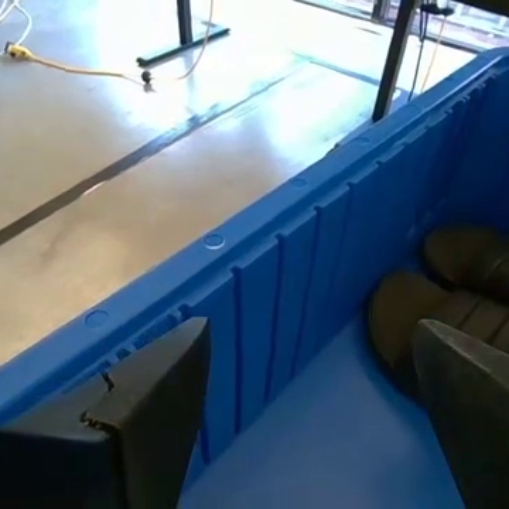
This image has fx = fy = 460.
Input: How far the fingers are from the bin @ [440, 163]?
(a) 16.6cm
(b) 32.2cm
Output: (b)
